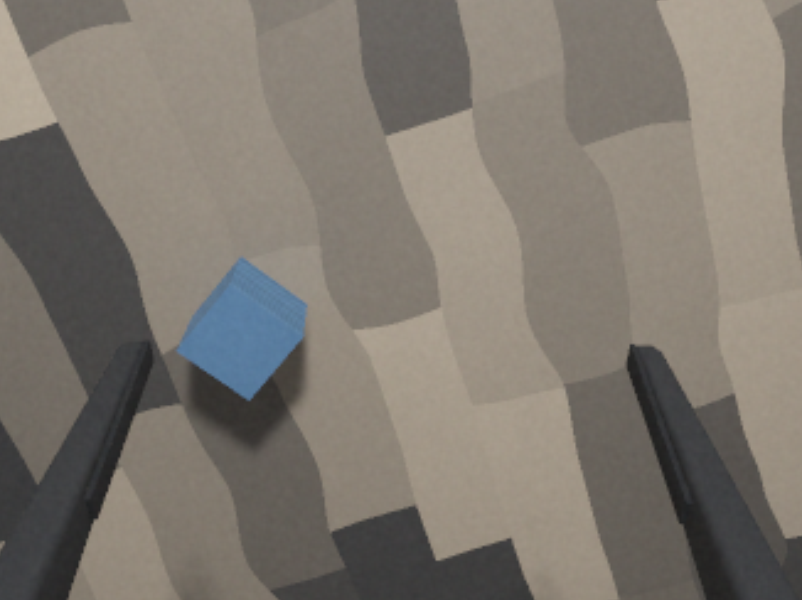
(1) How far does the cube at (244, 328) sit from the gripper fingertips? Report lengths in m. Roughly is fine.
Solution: Something like 0.07 m.
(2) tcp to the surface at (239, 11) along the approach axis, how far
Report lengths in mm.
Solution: About 87 mm.
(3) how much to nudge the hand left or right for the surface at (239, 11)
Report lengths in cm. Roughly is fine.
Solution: 3 cm left, approximately.
